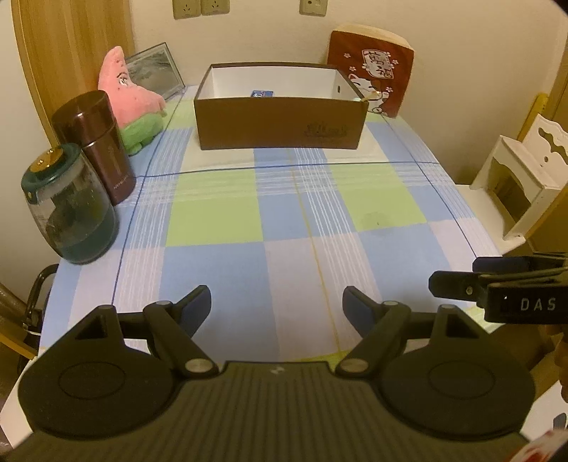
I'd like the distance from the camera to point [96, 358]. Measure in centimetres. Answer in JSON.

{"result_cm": 5.4}

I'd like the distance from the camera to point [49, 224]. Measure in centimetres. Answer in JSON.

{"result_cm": 25.8}

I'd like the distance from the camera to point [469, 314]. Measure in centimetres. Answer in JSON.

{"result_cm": 31.0}

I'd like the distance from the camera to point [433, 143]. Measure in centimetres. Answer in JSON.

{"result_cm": 106.4}

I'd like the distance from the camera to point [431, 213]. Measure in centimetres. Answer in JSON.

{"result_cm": 44.3}

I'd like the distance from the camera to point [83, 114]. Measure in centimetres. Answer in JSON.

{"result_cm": 29.3}

